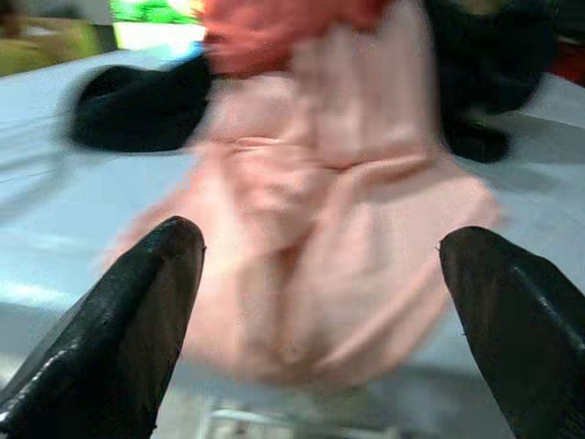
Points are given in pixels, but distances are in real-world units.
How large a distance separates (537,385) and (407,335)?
0.240 feet

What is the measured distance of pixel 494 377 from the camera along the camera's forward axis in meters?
0.08

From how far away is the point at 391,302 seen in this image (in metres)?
0.15

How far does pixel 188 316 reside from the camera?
93mm

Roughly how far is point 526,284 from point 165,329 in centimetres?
7.0

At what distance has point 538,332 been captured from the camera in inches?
2.62

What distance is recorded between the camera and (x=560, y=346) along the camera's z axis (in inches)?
2.42

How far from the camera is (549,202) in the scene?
229 mm

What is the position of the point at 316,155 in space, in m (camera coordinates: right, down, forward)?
(0.015, -0.039, 0.226)

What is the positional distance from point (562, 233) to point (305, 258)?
14.8 cm

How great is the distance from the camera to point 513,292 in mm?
72

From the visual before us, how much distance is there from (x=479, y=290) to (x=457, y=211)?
0.13 m

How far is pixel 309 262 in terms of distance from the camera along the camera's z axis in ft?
0.52

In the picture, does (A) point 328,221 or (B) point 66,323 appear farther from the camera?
(A) point 328,221

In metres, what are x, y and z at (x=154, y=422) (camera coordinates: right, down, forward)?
(-0.028, 0.041, 0.076)

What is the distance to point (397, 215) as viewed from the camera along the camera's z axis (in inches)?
7.73

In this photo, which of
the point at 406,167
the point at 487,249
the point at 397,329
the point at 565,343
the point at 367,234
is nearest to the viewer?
the point at 565,343

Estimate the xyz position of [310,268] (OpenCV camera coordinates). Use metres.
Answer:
(0.007, 0.020, 0.156)

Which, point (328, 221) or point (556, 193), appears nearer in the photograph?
point (328, 221)

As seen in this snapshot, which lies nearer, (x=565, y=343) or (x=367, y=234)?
(x=565, y=343)

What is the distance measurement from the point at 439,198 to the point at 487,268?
137mm

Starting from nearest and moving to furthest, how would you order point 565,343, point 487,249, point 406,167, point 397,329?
point 565,343
point 487,249
point 397,329
point 406,167

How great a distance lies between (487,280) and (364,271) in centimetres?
8.1
